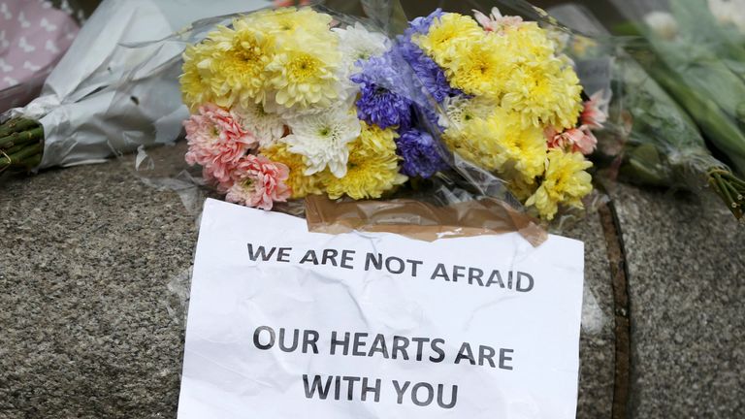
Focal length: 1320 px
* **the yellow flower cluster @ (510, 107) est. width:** 4.2 inches
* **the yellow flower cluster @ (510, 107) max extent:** 6.5 inches
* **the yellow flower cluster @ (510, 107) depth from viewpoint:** 37.9 inches
